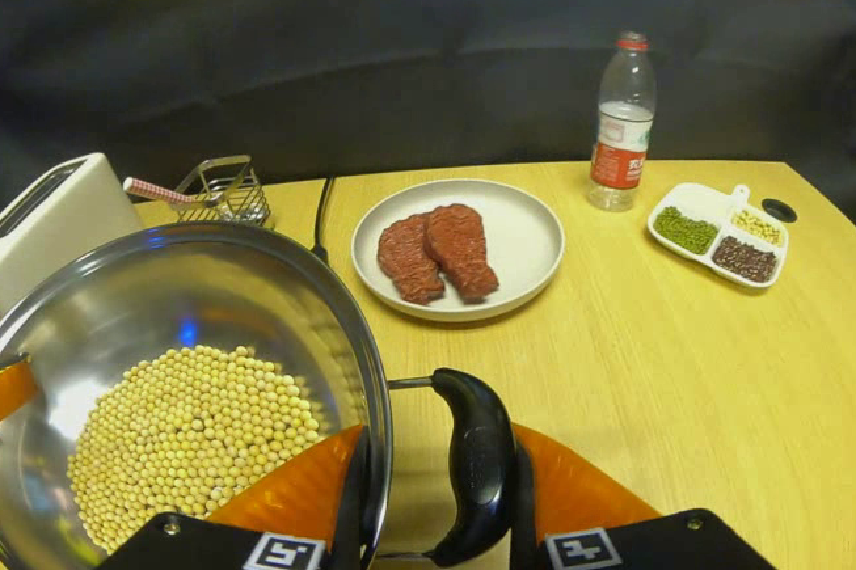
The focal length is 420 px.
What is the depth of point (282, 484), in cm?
9.4
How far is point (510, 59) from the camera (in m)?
0.47
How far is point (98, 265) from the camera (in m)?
0.21
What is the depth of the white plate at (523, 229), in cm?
40.2
